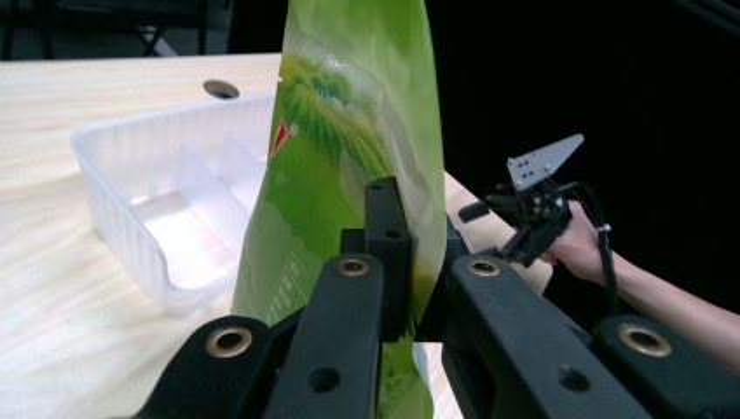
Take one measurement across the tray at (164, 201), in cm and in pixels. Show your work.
True size ≈ 16.7 cm
Edge pixels: (171, 111), (207, 303)
Size in pixels = √((207 − 171)² + (303 − 111)²) = 195 px
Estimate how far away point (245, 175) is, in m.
0.394
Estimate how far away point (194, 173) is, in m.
0.351
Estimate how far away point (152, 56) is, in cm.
149.0
